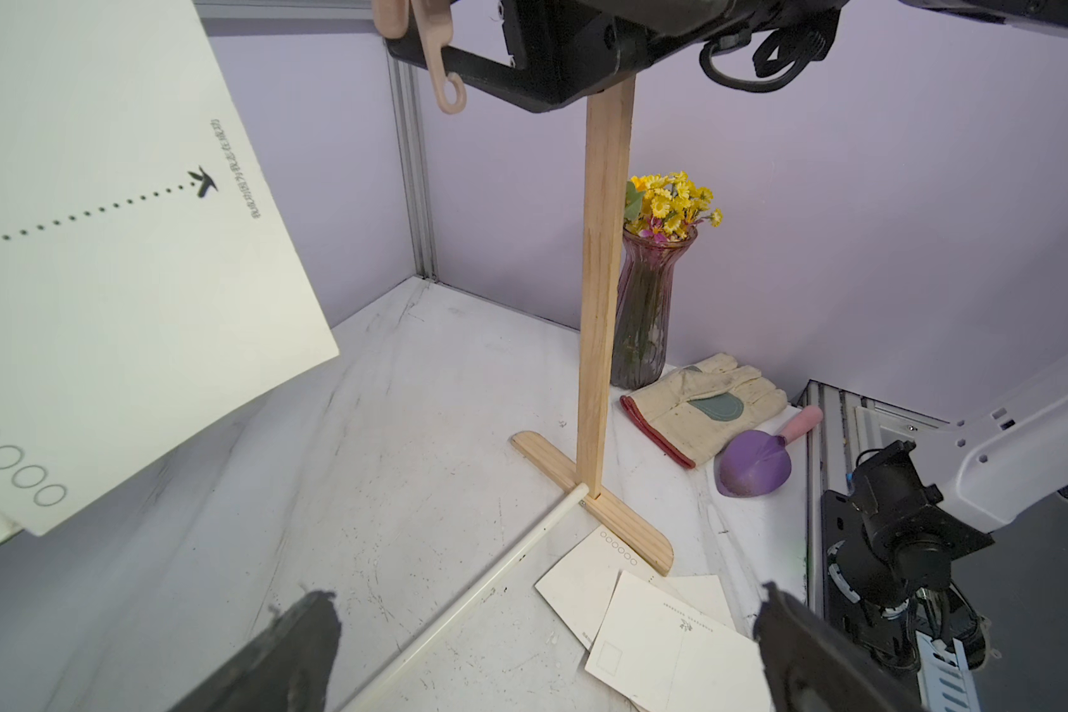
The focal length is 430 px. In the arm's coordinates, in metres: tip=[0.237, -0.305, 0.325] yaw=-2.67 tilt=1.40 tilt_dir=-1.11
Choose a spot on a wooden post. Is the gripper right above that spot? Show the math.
Wooden post: pixel (608, 109)
Where the gripper would land: below the picture
Gap right in the picture ≈ 0.029 m
Gap up in the picture ≈ 0.248 m
Picture right, in the arm's axes = (cos(yaw), sin(yaw)) = (cos(-2.67), sin(-2.67)) = (-0.891, -0.454)
Picture up, in the arm's axes = (-sin(yaw), cos(yaw)) = (0.454, -0.891)
Move = gap right · picture right + gap up · picture up = 0.029 · (-0.891, -0.454) + 0.248 · (0.454, -0.891) = (0.087, -0.234) m
Goal = tip + move = (0.237, -0.305) + (0.087, -0.234) = (0.324, -0.539) m
Distance to move = √(0.087² + (-0.234)²) = 0.250 m
Lined up (within 0.02 m)? 0.250 ≥ 0.02, so no
